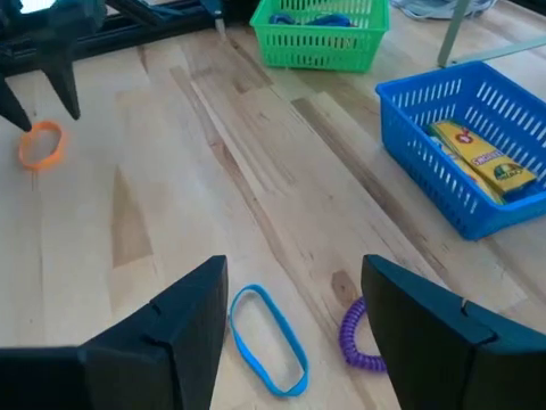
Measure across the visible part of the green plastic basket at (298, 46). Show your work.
Actual size ≈ 14.1 cm
Edges: (256, 35), (382, 35)
Size in the image = 382 - 256 = 126 px
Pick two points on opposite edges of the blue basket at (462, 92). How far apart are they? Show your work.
Actual size ≈ 11.8 cm
Edges: (426, 193), (535, 97)
Size in the image = sqrt((535 - 426)^2 + (193 - 97)^2) = 145 px
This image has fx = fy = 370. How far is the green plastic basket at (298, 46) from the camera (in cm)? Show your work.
Distance from the camera = focal length * actual size / size in the image = 370 * 14.1 / 126 = 41.4 cm
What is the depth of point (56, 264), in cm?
28.3
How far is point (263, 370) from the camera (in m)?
0.222
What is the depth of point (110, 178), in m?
0.342
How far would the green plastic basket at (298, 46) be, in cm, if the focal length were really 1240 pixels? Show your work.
Distance from the camera = focal length * actual size / size in the image = 1240 * 14.1 / 126 = 138.8 cm
